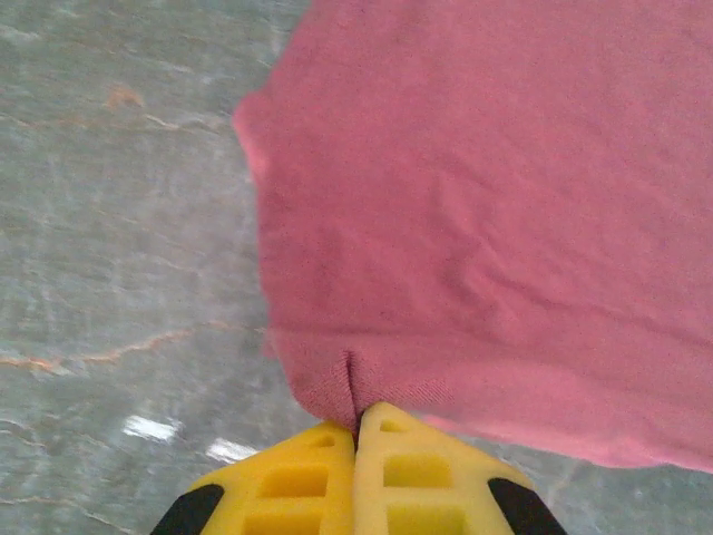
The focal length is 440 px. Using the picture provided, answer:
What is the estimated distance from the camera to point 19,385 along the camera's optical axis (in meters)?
0.23

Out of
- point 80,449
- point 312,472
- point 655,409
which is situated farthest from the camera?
point 655,409

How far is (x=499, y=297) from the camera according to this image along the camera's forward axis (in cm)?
26.1

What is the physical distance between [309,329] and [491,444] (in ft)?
0.43

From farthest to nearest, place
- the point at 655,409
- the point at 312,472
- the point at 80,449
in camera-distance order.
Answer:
the point at 655,409 → the point at 80,449 → the point at 312,472

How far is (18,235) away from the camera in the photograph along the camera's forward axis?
22.8cm

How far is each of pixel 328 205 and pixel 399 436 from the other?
184 mm

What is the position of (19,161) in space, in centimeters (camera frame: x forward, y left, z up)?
(22.8, 17.5, 5.7)

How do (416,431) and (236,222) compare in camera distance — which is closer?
(416,431)

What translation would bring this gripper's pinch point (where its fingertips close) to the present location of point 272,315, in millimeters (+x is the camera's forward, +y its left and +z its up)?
(152, 45, 8)

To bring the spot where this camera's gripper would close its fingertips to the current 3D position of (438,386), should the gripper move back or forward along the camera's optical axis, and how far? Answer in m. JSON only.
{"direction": "forward", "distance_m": 0.149}

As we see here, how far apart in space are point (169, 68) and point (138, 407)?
0.19m

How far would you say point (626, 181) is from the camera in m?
0.27

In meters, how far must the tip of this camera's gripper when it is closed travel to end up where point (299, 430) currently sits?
0.17

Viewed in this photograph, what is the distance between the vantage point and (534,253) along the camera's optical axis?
0.27 metres

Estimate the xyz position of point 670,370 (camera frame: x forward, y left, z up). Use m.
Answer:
(0.274, -0.201, -0.064)

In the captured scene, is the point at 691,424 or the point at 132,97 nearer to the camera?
the point at 132,97

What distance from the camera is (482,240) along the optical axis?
0.860ft

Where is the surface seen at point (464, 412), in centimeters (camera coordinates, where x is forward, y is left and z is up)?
(24.5, -6.3, -8.1)

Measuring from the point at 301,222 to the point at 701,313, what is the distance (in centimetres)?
26.2

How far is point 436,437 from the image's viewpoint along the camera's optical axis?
3.04 inches

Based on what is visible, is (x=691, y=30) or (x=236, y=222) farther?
(x=691, y=30)

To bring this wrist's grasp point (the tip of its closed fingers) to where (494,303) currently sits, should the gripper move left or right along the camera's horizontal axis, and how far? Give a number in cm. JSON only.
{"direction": "right", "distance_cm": 8.4}

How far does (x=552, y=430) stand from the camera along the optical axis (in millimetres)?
254

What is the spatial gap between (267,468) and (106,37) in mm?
256

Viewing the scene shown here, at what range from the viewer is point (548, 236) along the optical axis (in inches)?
10.49

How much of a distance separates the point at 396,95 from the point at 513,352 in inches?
6.55
